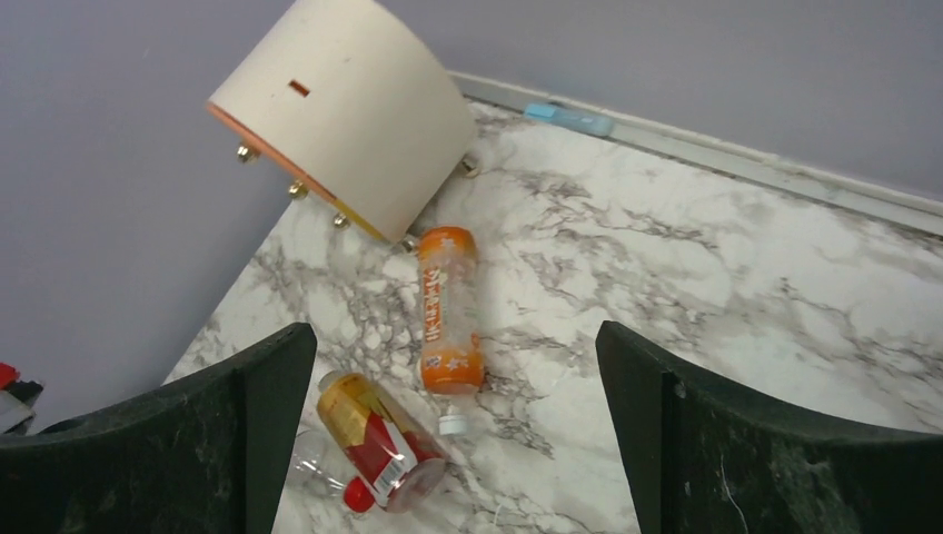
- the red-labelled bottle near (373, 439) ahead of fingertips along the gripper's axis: 8.9 centimeters
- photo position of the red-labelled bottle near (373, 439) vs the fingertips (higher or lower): lower
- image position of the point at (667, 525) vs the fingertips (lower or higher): lower
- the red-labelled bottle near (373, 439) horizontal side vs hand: left
